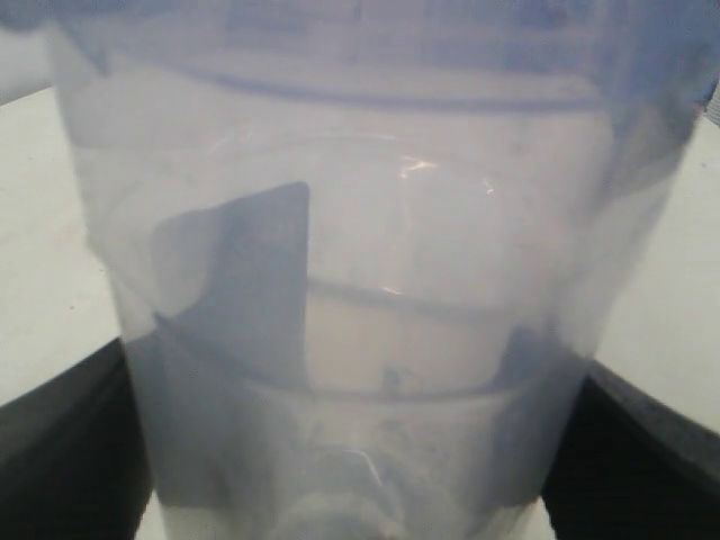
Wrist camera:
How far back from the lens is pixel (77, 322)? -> 24.3 cm.
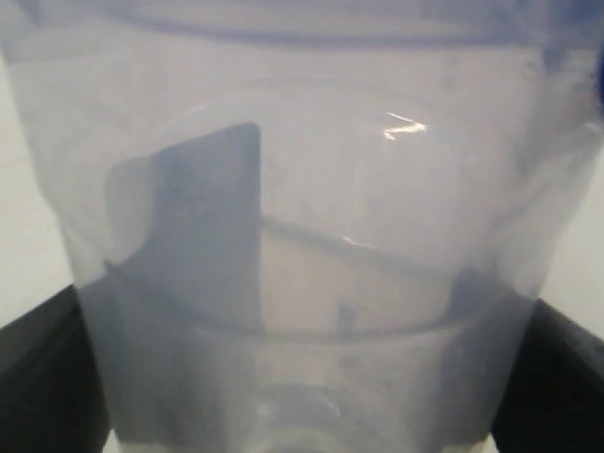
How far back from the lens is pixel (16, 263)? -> 24.2 cm.
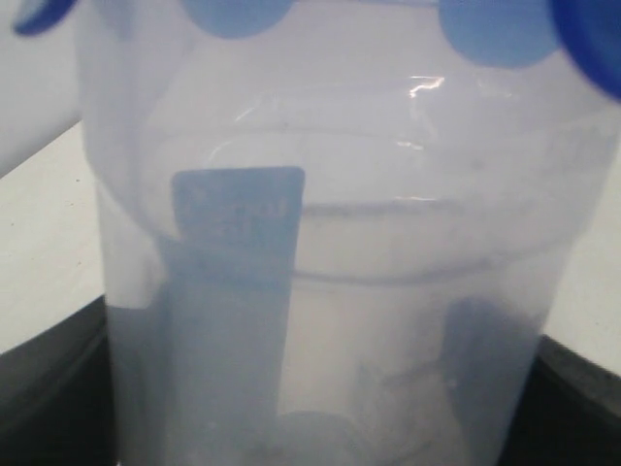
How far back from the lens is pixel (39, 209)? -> 37.4 cm.
